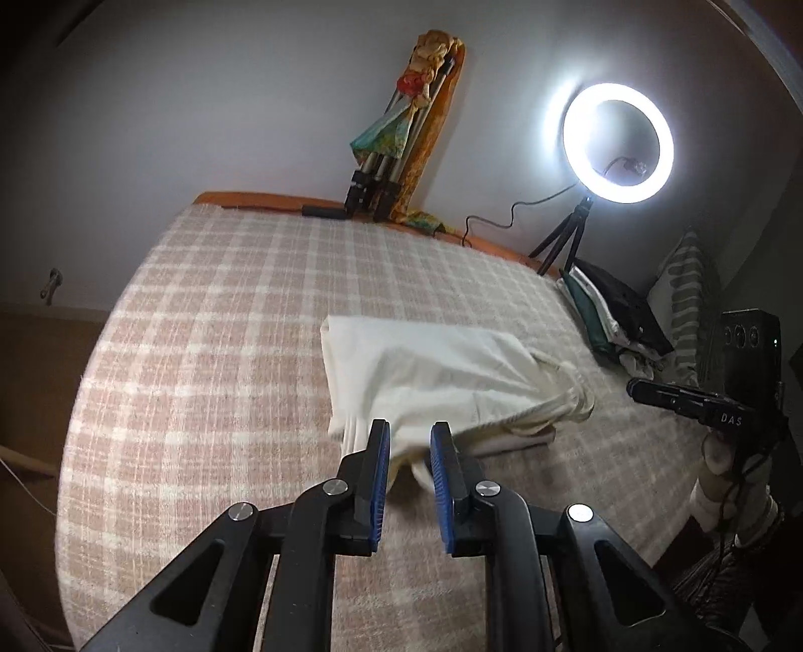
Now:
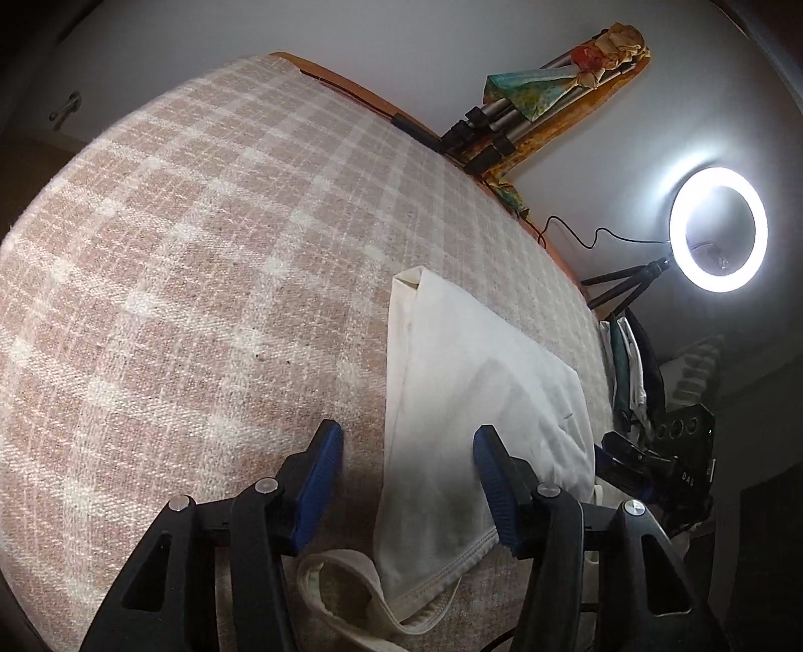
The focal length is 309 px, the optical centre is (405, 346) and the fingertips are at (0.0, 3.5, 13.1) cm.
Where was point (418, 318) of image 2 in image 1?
[334, 345]
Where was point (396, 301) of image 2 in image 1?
[325, 343]
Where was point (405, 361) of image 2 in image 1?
[336, 379]
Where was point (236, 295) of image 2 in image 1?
[231, 371]
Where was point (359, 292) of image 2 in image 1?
[301, 345]
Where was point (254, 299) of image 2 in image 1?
[241, 370]
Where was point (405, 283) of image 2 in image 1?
[325, 330]
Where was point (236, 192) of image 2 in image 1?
[213, 317]
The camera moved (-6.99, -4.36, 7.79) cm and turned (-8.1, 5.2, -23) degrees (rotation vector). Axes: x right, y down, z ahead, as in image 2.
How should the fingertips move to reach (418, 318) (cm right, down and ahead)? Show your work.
Same point in image 1: (334, 345)
Lens distortion: small
Without the rotation = (334, 345) rotated by (8.1, -5.2, 23) degrees = (318, 267)
Disparity in x = 318 - 418 = -100 px
Pixels from centre = 318 - 405 = -87 px
Depth = (focal length * move right - pixels from centre * move ahead) / disparity = (309 * (-6.99) - (-87) * 7.79) / (-100) = (-2159.91 - (-677.73)) / (-100) = -1482.18 / (-100) = 14.8 cm
Right of the camera = (x - centre x) * depth / focal length = (418 - 405) * 14.8 / 309 = 0.6 cm
Down from the camera = (y - centre y) * depth / focal length = (318 - 346) * 14.8 / 309 = -1.3 cm
Offset = (right, down, depth) - fingertips = (0.6, -1.3, 14.8) - (0.0, 3.5, 13.1) = (0.6, -4.8, 1.7) cm
Between the fingers? no
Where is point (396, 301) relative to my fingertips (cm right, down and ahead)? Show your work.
Same point in image 1: (325, 343)
Lens distortion: small
Without the rotation = (325, 343) rotated by (8.1, -5.2, 23) degrees = (310, 261)
Disparity in x = 310 - 396 = -86 px
Pixels from centre = 310 - 405 = -95 px
Depth = (focal length * move right - pixels from centre * move ahead) / disparity = (309 * (-6.99) - (-95) * 7.79) / (-86) = (-2159.91 - (-740.05)) / (-86) = -1419.86 / (-86) = 16.5 cm
Right of the camera = (x - centre x) * depth / focal length = (396 - 405) * 16.5 / 309 = -0.5 cm
Down from the camera = (y - centre y) * depth / focal length = (301 - 346) * 16.5 / 309 = -2.4 cm
Offset = (right, down, depth) - fingertips = (-0.5, -2.4, 16.5) - (0.0, 3.5, 13.1) = (-0.5, -5.9, 3.4) cm
Between the fingers? no
